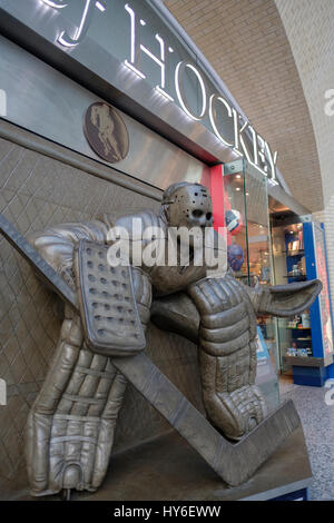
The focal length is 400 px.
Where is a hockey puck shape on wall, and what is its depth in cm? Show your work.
Pixel: (106, 132)
Edge pixels: (94, 104), (118, 160)
Size in pixels = sqrt((118 - 94)^2 + (160 - 104)^2) = 61 px
True size ≈ 36.3 cm
Depth = focal length * true size / size in pixels = 400 * 36.3 / 61 = 238.0 cm
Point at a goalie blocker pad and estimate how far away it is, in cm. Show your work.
Pixel: (107, 303)
Edge pixels: (85, 239), (124, 355)
Size in pixels = sqrt((124 - 85)^2 + (355 - 239)^2) = 122 px
True size ≈ 44.4 cm
Depth = focal length * true size / size in pixels = 400 * 44.4 / 122 = 145.6 cm
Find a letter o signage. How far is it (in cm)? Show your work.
Pixel: (183, 92)
Edge pixels: (180, 61), (197, 120)
Size in pixels = sqrt((197 - 180)^2 + (120 - 61)^2) = 61 px
True size ≈ 45.4 cm
Depth = focal length * true size / size in pixels = 400 * 45.4 / 61 = 297.7 cm
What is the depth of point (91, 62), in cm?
216.1
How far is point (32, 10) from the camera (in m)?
1.92
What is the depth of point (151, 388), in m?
1.46
